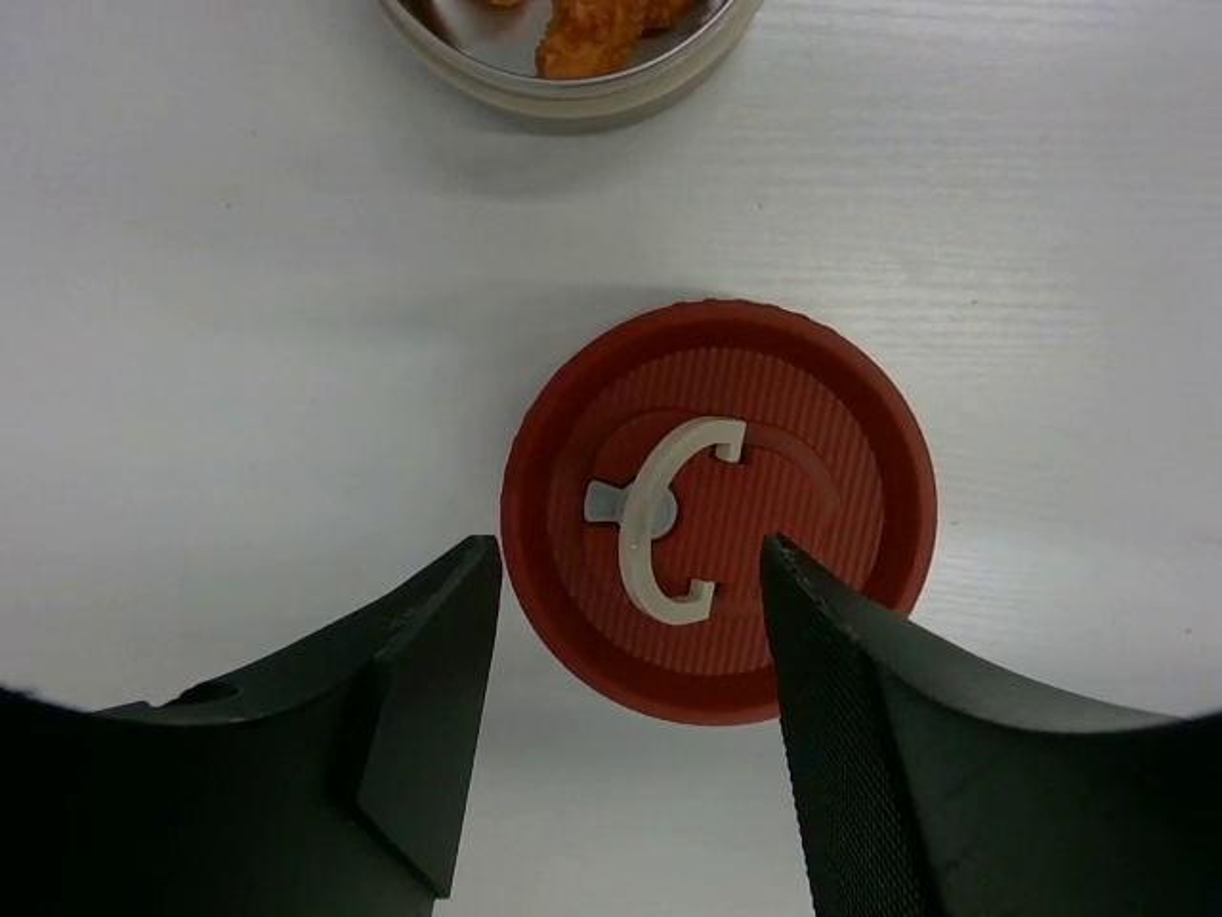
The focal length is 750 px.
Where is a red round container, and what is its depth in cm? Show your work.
Pixel: (716, 507)
Edges: (543, 639), (883, 373)
Size in pixels = √((883 - 543)² + (639 - 373)²) = 432 px
True size ≈ 11.4 cm
Distance from the camera = focal length × true size / size in pixels = 750 × 11.4 / 432 = 19.8 cm
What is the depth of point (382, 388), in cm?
25.6
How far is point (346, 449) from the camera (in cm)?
26.1
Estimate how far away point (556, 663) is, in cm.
28.0
